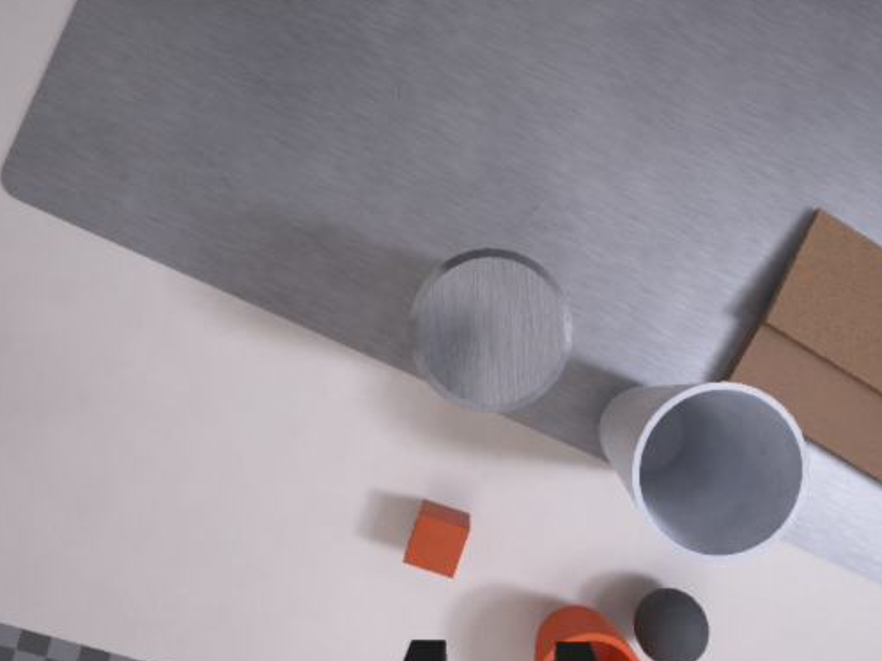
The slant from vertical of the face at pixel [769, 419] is 7 deg.
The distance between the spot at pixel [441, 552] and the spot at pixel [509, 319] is 16 cm.
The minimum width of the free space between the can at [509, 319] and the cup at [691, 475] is 4 cm.
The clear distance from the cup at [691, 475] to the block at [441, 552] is 9 cm.
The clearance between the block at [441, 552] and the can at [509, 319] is 7 cm.
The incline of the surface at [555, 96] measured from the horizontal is 0 deg.
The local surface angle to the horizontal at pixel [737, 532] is 84 deg.
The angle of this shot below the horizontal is 88 deg.
